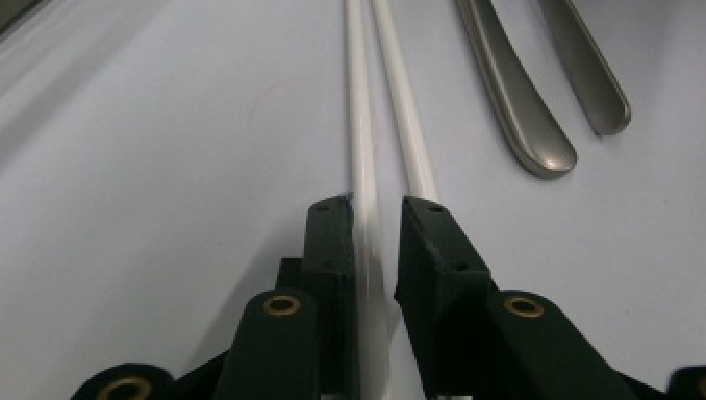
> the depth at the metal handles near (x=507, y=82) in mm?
147 mm
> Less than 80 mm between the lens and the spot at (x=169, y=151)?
no
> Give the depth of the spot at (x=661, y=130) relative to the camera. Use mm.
154 mm
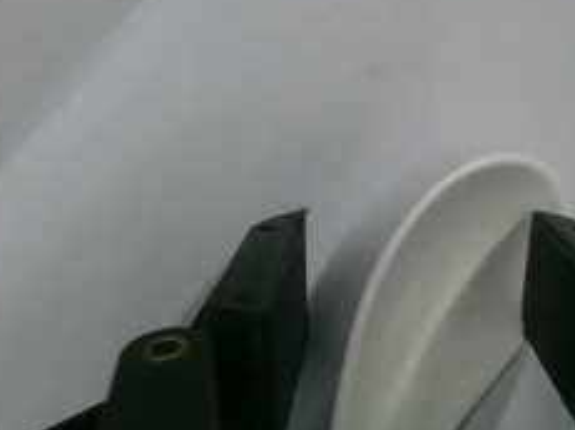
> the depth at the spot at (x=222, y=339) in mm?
71 mm
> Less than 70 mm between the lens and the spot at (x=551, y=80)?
no
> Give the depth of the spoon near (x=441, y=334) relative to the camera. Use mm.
88 mm
